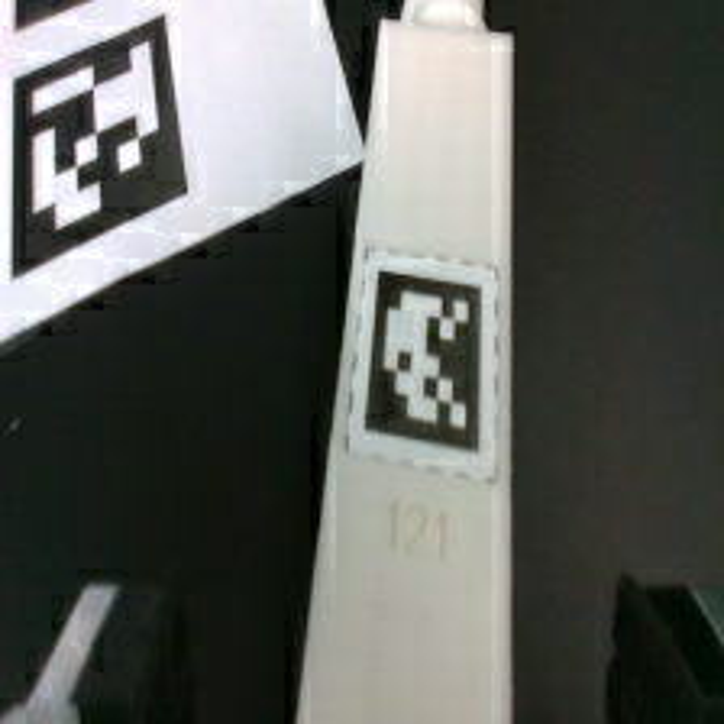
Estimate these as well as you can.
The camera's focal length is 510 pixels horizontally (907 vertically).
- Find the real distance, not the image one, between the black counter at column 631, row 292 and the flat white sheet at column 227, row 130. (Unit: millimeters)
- 116 mm
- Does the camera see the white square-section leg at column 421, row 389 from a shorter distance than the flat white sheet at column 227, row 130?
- yes
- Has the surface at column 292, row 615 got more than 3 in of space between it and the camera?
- yes
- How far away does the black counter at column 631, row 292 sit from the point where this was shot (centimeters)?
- 13.1 cm
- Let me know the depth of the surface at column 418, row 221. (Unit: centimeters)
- 10.2 cm
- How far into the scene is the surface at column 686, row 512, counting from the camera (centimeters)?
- 11.3 cm
